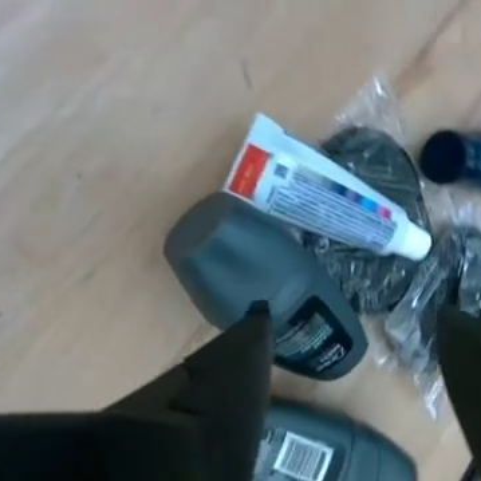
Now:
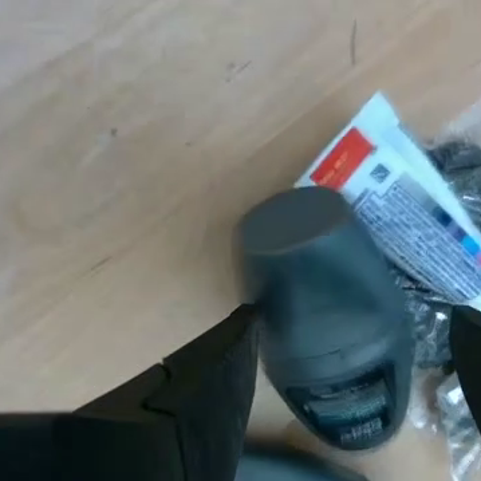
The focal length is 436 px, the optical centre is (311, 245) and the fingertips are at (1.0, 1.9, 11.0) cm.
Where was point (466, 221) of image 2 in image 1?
[364, 188]
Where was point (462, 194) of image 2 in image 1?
[361, 168]
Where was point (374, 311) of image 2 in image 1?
[278, 266]
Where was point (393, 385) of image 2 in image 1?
[331, 315]
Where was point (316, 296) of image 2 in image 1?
[229, 270]
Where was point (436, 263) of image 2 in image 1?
[346, 225]
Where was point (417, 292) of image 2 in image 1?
[347, 253]
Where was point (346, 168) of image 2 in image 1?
[254, 172]
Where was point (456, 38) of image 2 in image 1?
[326, 51]
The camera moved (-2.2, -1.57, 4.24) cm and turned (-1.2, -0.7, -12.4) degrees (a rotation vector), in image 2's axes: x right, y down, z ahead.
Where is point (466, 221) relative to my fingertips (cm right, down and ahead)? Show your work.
Match in image 1: (364, 188)
Lens distortion: small
Without the rotation = (364, 188) rotated by (1.2, 0.7, 12.4) degrees = (382, 192)
Shift in x = 382 - 466 = -84 px
Pixels from centre = 382 - 311 = 71 px
Depth = (focal length × move right - pixels from centre × move ahead) / shift = (436 × (-2.2) - 71 × 4.24) / (-84) = (-959.2 - 301.04) / (-84) = -1260.24 / (-84) = 15.0 cm
Right of the camera = (x - centre x) × depth / focal length = (466 - 311) × 15.0 / 436 = 5.3 cm
Down from the camera = (y - centre y) × depth / focal length = (221 - 245) × 15.0 / 436 = -0.8 cm
From the fingertips = (right, down, depth) - fingertips = (5.3, -0.8, 15.0) - (1.0, 1.9, 11.0) = (4.3, -2.7, 4.0) cm
Would the fingertips close on that exact spot? no
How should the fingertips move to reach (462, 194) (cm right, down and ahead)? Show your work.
Match in image 1: (361, 168)
Lens distortion: small
Without the rotation = (361, 168) rotated by (1.2, 0.7, 12.4) degrees = (383, 172)
Shift in x = 383 - 462 = -79 px
Pixels from centre = 383 - 311 = 72 px
Depth = (focal length × move right - pixels from centre × move ahead) / shift = (436 × (-2.2) - 72 × 4.24) / (-79) = (-959.2 - 305.28) / (-79) = -1264.48 / (-79) = 16.0 cm
Right of the camera = (x - centre x) × depth / focal length = (462 - 311) × 16.0 / 436 = 5.5 cm
Down from the camera = (y - centre y) × depth / focal length = (194 - 245) × 16.0 / 436 = -1.9 cm
From the fingertips = (right, down, depth) - fingertips = (5.5, -1.9, 16.0) - (1.0, 1.9, 11.0) = (4.5, -3.8, 5.0) cm
Would the fingertips close on that exact spot? no
